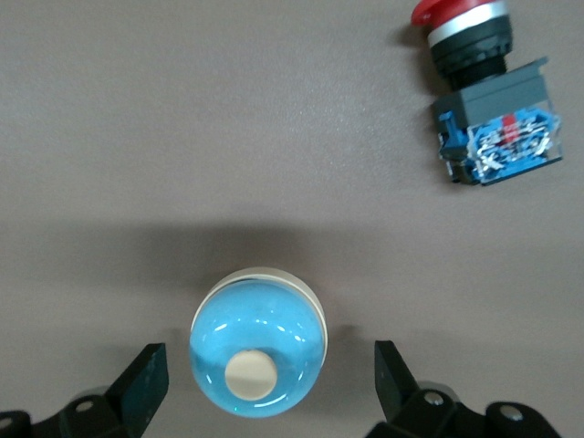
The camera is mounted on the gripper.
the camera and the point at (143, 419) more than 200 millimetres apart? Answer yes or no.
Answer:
No
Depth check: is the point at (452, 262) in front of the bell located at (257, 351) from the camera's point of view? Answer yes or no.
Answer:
No
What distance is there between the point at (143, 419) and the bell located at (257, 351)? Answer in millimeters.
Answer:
Approximately 46 millimetres.
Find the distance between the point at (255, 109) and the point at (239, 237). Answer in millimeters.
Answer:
It's about 60 millimetres.
